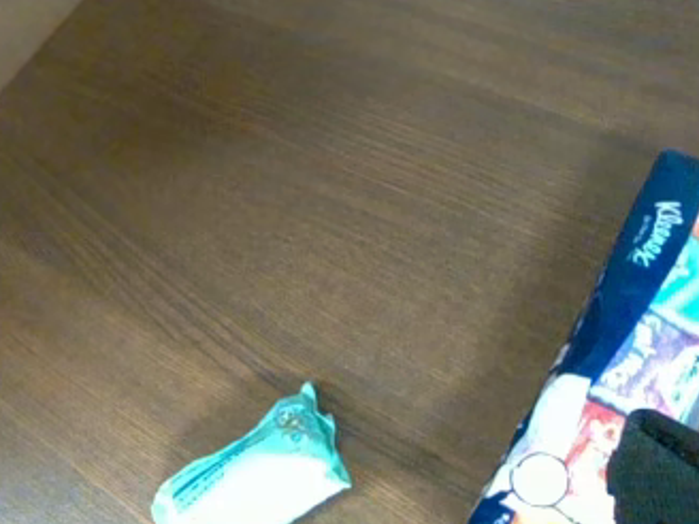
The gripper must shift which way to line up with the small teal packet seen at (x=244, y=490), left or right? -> left
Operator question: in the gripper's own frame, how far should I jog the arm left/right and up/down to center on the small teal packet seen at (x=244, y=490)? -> 1.7 centimeters to the left / 22.4 centimeters down
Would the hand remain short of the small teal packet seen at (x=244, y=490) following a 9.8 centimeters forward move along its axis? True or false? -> true
